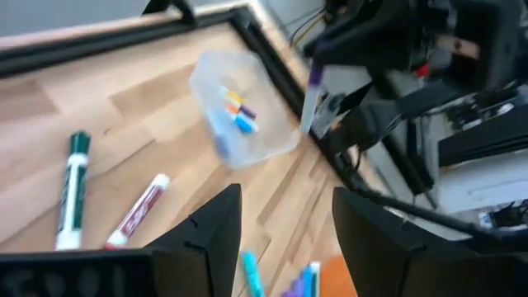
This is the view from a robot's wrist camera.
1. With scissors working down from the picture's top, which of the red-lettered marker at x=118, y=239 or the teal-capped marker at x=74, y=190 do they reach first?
the teal-capped marker
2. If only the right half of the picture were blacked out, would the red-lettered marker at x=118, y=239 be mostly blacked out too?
no
